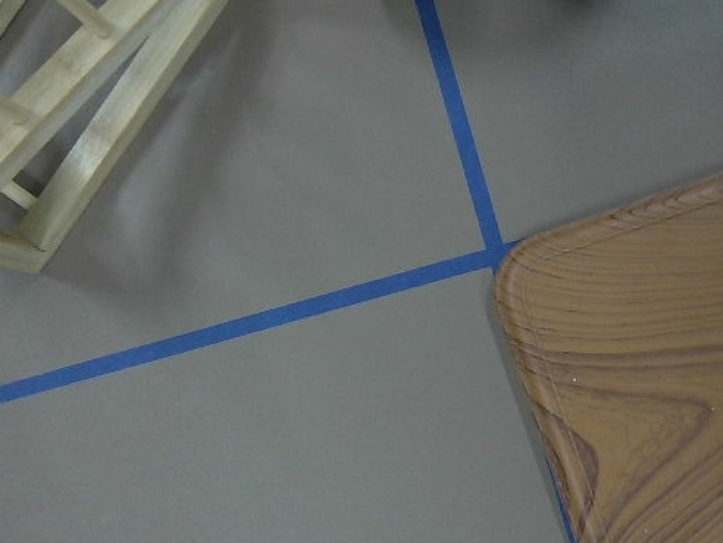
| the point at x=335, y=359 depth | 37.8 cm |
| depth at the point at x=90, y=353 | 39.1 cm |
| the point at x=537, y=280 camera depth | 35.9 cm |
